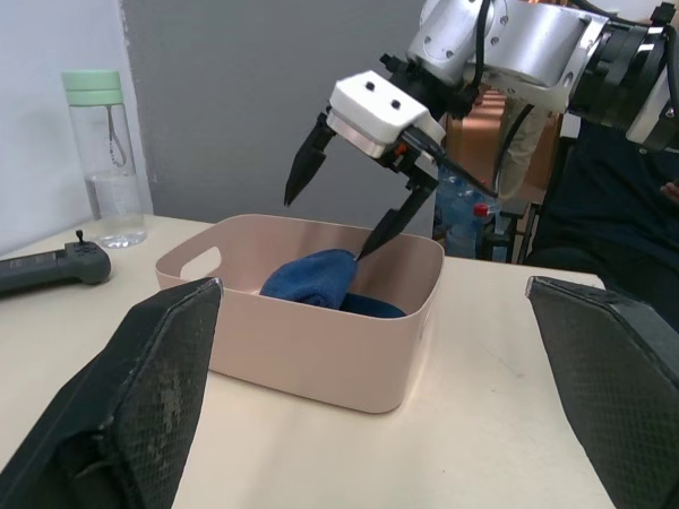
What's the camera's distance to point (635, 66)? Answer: Approximately 26.8 cm
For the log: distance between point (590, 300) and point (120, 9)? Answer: Approximately 92.8 cm
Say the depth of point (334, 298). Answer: Approximately 38.0 cm
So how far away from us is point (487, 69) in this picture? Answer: Approximately 30.8 cm
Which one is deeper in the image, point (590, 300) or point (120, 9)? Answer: Point (120, 9)
